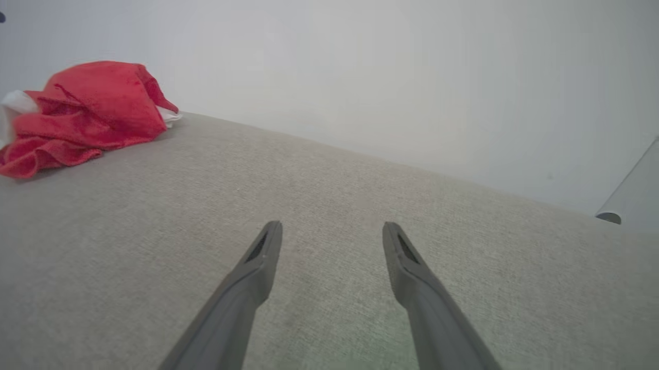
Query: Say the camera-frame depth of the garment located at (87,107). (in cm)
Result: Approximately 28.0 centimetres.
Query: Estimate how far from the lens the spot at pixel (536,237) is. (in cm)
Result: Approximately 21.8 centimetres.
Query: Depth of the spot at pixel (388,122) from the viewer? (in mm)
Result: Approximately 543 millimetres.
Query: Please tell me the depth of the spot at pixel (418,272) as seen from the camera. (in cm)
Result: Approximately 7.7 centimetres.
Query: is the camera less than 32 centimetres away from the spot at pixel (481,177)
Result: No.
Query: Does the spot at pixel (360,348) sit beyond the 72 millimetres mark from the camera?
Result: Yes.
